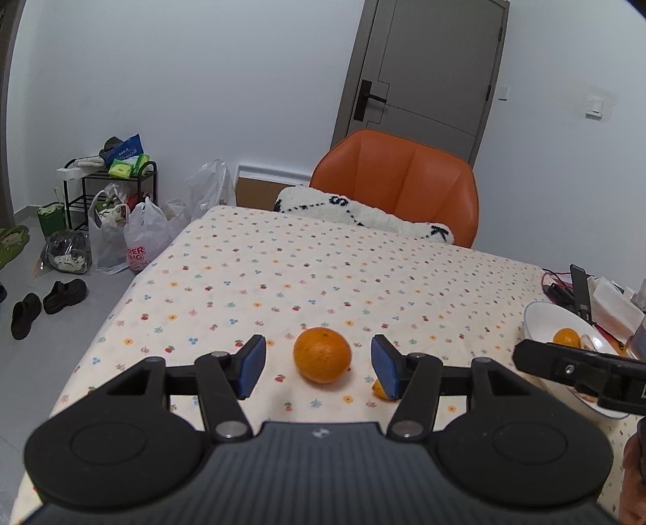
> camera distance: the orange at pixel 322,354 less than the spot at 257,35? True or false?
True
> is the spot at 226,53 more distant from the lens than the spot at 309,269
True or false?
True
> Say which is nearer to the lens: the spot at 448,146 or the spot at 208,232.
spot at 208,232
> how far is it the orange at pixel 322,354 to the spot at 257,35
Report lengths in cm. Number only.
167
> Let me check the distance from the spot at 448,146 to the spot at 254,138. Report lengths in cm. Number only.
112
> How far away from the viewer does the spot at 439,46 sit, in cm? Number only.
125
